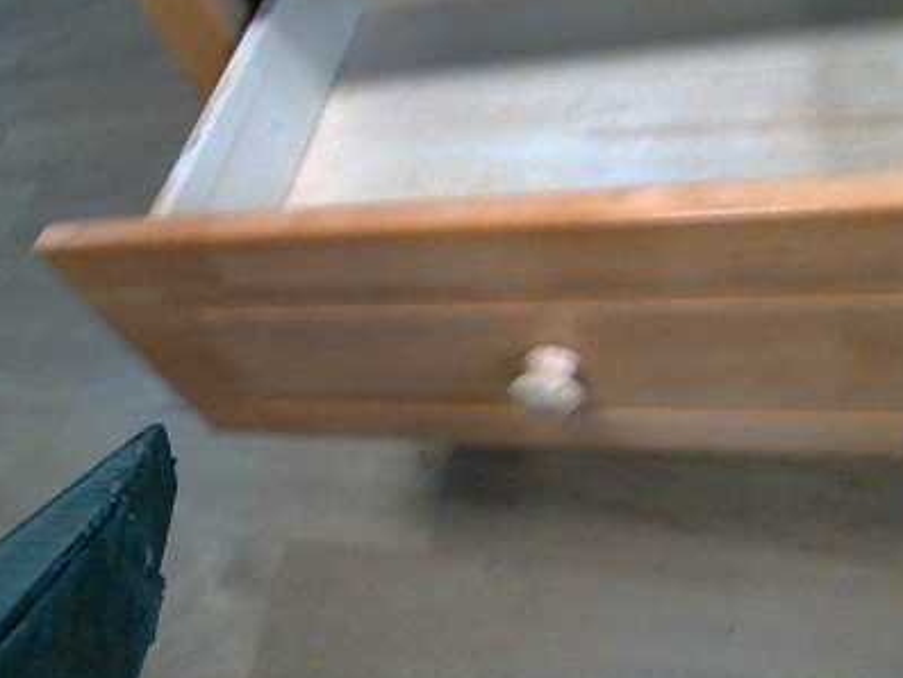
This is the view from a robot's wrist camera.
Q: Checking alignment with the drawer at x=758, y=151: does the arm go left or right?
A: Right
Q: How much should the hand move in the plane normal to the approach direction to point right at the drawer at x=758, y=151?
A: Right 0.126 m, then down 0.096 m
